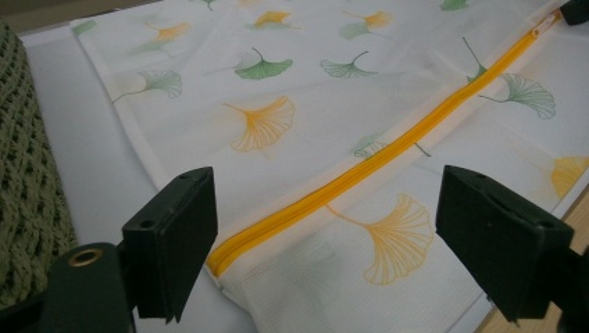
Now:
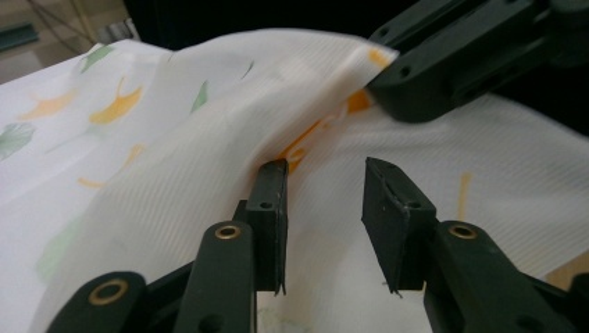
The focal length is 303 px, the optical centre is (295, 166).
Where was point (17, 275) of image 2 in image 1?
[330, 40]
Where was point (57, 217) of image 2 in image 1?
[338, 26]
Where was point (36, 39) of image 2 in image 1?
out of view
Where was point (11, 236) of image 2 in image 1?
[319, 29]
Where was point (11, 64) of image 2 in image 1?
out of view
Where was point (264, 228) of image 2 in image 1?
on the gripper
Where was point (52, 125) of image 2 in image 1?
out of view
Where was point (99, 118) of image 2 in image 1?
out of view
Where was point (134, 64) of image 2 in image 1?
out of view
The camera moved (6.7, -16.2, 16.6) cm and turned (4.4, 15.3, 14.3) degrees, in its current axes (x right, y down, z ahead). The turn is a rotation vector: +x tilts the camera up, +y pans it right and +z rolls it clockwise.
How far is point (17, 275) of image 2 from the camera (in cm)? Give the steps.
Match in image 1: (330, 40)
Lens distortion: small
Corrected for the turn = (330, 40) rotated by (-4.4, -15.3, -14.3) degrees = (220, 70)
Disparity in y = 70 - 275 = -205 px
Pixels from centre = 70 - 166 = -96 px
Depth = (focal length * move down - pixels from centre * move ahead) / disparity = (303 * (-16.2) - (-96) * 16.6) / (-205) = (-4908.6 - (-1593.6)) / (-205) = -3315 / (-205) = 16.2 cm
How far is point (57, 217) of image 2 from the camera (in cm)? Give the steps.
Match in image 1: (338, 26)
Lens distortion: small
Corrected for the turn = (338, 26) rotated by (-4.4, -15.3, -14.3) degrees = (225, 56)
Disparity in x = 225 - 57 = 168 px
Pixels from centre = 225 - 295 = -70 px
Depth = (focal length * move right - pixels from centre * move ahead) / disparity = (303 * 6.7 - (-70) * 16.6) / 168 = (2030.1 - (-1162)) / 168 = 3192.1 / 168 = 19.0 cm
